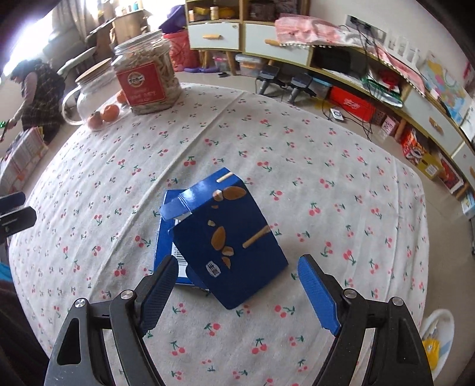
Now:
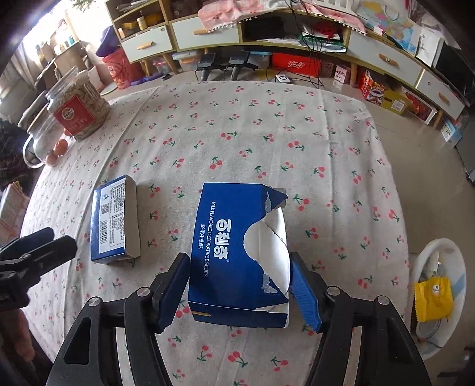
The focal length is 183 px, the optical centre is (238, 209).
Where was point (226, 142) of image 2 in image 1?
[324, 189]
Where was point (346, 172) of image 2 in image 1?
[404, 245]
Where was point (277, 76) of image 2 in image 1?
[331, 110]
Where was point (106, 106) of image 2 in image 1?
[178, 87]
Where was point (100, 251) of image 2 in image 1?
hidden
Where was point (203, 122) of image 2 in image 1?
[301, 157]
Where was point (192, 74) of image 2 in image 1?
[250, 81]
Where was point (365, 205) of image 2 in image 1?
[408, 276]
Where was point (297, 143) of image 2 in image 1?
[377, 210]
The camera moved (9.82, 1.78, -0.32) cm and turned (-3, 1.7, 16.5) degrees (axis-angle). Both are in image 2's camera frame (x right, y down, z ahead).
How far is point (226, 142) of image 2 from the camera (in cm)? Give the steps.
In image 1: (324, 189)
Lens distortion: too large to triangulate
Depth ≈ 20.4 cm
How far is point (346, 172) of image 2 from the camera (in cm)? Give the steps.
In image 1: (404, 245)
Lens distortion: too large to triangulate
Depth ≈ 17.5 cm
